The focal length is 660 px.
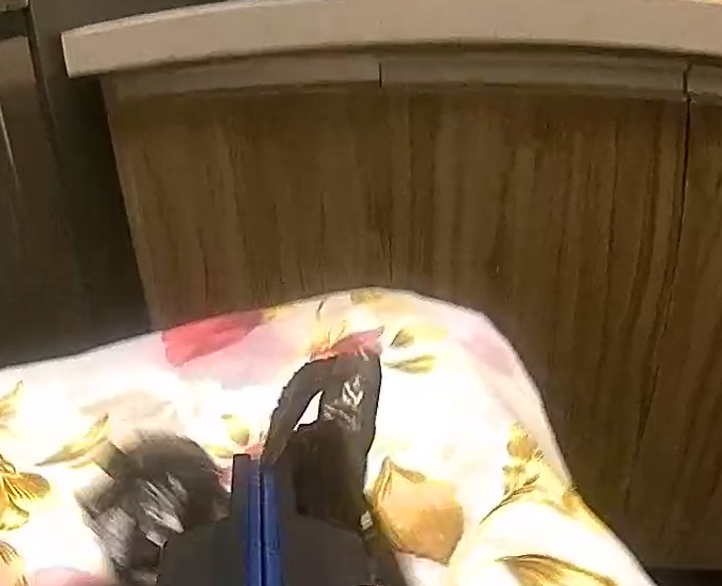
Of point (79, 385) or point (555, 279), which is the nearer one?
point (79, 385)

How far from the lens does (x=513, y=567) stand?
18.8 cm

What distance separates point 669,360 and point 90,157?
675 millimetres

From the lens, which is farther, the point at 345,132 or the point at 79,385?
the point at 345,132

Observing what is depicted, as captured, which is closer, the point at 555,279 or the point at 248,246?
the point at 555,279

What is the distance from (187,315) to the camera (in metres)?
0.782

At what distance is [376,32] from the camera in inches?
22.29

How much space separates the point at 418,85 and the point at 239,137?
0.633 ft

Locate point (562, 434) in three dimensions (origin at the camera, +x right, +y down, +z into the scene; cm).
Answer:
(23.4, 15.8, 72.0)

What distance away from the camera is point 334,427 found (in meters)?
0.134

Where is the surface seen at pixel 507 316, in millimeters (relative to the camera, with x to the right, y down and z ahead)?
(153, 23, 673)

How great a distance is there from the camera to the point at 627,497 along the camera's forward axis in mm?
738

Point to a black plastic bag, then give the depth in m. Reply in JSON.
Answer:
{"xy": [327, 441], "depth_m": 0.132}

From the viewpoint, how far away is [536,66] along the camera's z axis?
1.826ft

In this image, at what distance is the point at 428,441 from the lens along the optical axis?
24.5cm

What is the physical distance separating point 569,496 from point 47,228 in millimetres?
606

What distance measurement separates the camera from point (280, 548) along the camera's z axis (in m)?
0.095

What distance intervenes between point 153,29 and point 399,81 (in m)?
0.255
